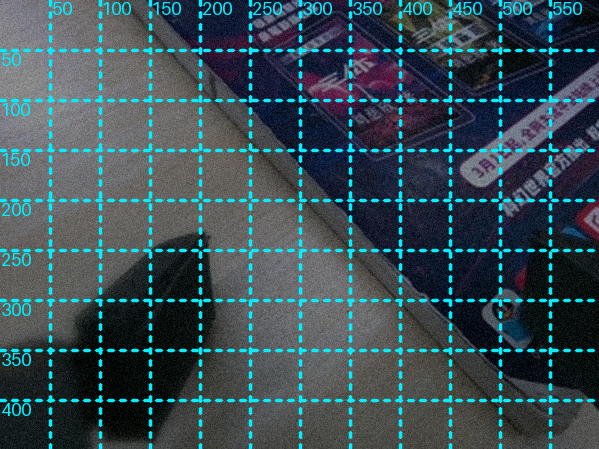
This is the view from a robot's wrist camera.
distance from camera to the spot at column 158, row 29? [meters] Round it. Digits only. 0.15
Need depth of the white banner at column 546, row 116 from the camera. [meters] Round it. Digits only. 0.13
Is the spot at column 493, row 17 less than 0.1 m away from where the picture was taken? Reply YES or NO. NO.
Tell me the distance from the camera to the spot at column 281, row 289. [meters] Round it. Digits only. 0.11
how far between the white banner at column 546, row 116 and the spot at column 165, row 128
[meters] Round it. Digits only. 0.13
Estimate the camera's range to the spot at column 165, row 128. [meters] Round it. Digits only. 0.14
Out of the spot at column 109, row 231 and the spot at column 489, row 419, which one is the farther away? spot at column 109, row 231
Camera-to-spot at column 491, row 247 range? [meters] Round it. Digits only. 0.11
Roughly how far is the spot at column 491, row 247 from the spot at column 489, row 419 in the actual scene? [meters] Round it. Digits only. 0.04
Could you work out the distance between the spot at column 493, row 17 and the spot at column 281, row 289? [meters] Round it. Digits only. 0.14
